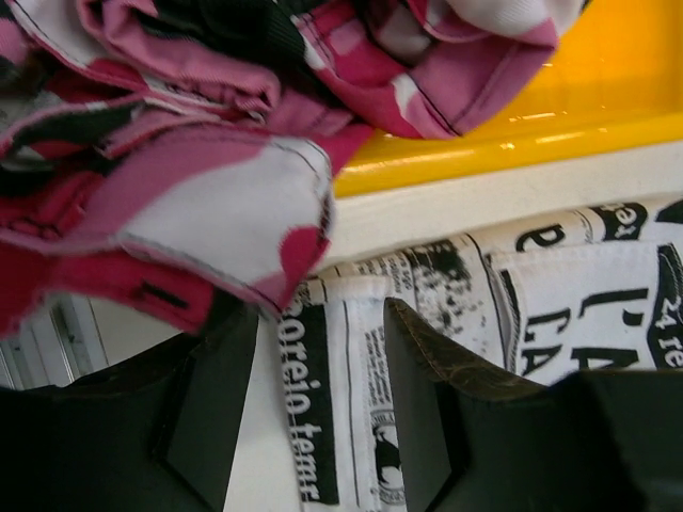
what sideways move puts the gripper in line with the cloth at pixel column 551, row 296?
11.9 cm right.
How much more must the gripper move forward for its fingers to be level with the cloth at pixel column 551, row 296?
4.3 cm.
